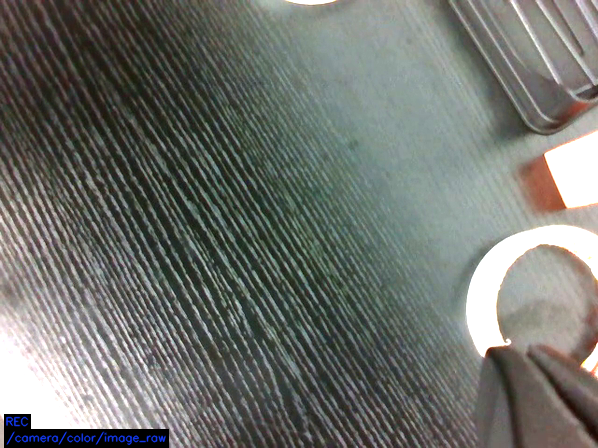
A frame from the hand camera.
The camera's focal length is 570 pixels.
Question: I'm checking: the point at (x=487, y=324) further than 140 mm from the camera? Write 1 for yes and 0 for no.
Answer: 1

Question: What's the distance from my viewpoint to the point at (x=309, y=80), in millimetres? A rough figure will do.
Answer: Approximately 336 mm.

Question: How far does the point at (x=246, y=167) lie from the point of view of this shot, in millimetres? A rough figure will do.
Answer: Looks like 325 mm.

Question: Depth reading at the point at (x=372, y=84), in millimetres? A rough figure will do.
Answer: Depth: 343 mm.

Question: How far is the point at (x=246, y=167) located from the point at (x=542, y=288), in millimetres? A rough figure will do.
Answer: Best guess: 198 mm.

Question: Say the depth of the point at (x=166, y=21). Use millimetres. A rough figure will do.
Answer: It's about 325 mm away.

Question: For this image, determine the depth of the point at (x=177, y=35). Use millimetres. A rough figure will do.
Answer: The camera is 325 mm from the point at (x=177, y=35).

